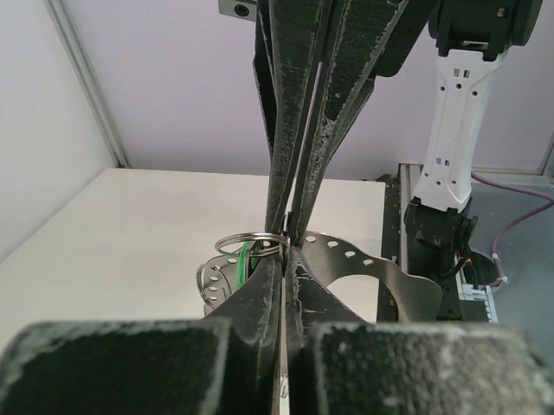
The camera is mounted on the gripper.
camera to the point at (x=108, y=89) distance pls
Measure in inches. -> Roughly 36 in.
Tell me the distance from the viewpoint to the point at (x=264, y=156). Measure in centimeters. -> Roughly 91 cm.
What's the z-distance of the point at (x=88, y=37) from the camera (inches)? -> Roughly 33 in.
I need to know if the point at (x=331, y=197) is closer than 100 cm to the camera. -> Yes.
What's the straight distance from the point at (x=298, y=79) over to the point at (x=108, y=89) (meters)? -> Roughly 0.93 m.
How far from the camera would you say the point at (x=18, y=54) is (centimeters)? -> Roughly 73 cm.
